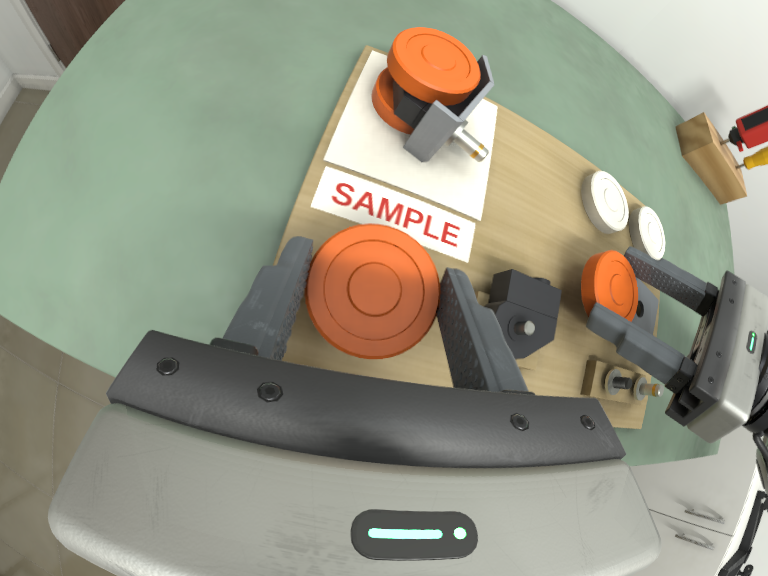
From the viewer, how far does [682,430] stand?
0.310m

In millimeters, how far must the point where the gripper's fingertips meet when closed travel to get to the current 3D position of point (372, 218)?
69

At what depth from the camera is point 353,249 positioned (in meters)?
0.147

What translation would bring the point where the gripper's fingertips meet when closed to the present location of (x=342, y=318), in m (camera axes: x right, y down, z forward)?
(-0.014, 0.020, -0.011)

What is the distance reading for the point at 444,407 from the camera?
0.064 m

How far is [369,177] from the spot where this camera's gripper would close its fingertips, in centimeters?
9.0

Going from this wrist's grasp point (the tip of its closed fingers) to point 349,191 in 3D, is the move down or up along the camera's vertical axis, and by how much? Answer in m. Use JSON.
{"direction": "up", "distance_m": 0.054}

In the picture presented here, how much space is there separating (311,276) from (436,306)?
0.056 m

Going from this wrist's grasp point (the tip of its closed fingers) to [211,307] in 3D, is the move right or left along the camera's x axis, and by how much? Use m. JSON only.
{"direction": "left", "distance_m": 0.100}

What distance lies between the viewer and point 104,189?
0.171 meters

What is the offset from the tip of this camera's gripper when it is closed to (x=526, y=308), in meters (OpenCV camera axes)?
(0.090, 0.020, 0.042)

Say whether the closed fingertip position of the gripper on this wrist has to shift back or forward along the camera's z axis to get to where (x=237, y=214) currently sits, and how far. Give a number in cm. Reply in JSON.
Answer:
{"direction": "forward", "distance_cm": 4.4}

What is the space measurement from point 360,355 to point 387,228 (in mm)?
57

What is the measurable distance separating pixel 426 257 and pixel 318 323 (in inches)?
2.19

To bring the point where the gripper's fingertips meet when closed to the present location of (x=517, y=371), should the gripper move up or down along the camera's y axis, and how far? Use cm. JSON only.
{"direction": "down", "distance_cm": 3.3}

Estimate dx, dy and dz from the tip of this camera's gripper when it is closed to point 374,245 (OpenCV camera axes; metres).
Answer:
(-0.001, -0.011, -0.003)

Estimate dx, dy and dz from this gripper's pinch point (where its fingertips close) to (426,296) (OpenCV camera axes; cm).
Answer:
(2.2, 1.1, -0.4)

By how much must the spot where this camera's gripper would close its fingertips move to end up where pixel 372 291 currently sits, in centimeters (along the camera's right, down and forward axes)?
(-0.1, 0.9, -0.8)

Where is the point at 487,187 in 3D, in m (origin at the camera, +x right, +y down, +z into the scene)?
(0.078, -0.075, 0.240)

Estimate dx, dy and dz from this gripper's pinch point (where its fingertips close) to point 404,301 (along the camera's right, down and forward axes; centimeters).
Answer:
(1.2, 1.3, -0.5)
